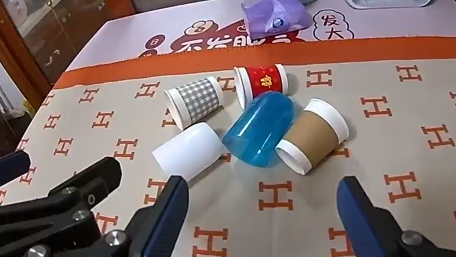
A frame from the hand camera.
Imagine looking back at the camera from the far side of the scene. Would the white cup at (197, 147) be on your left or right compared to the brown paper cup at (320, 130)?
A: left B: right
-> B
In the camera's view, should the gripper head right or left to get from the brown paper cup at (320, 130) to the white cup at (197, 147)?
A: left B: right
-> A
